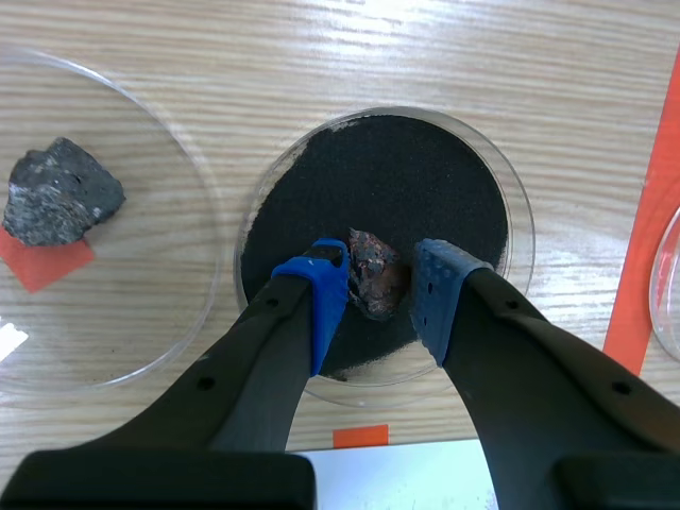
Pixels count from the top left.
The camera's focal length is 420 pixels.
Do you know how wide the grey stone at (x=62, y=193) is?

Roughly 26 millimeters.

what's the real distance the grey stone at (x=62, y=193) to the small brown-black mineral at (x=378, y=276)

Roughly 95 millimeters.

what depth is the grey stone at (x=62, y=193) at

Roughly 94 millimeters.

